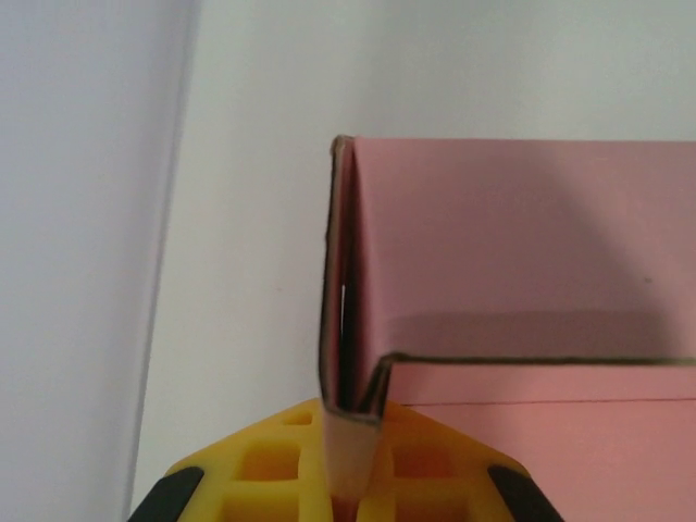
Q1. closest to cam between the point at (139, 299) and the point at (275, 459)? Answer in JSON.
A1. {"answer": "point at (275, 459)"}

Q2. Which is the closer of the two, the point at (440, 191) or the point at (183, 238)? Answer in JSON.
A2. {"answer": "point at (440, 191)"}

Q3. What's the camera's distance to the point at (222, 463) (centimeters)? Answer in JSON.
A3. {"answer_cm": 6.3}

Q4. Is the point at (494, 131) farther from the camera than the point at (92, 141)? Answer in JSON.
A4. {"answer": false}

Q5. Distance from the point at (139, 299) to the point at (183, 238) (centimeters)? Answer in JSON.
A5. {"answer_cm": 9.1}

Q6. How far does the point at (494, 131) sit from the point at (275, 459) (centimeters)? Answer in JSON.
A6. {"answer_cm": 22.3}

